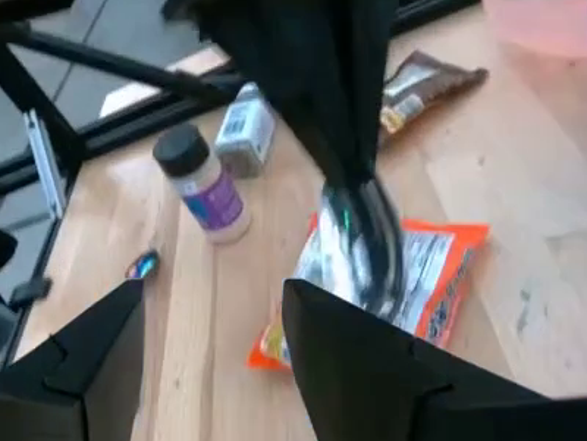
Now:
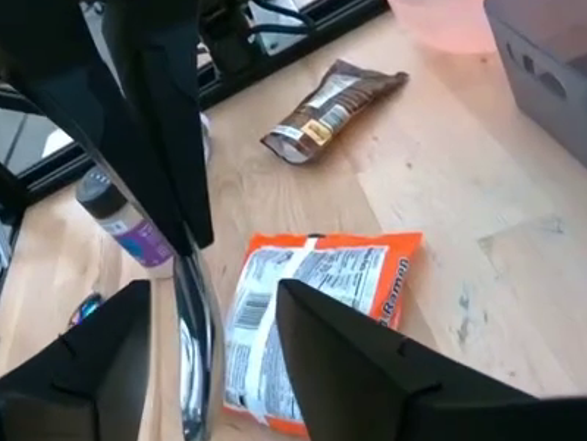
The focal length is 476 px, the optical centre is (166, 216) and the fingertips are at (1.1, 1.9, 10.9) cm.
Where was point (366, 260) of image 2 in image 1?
[432, 245]
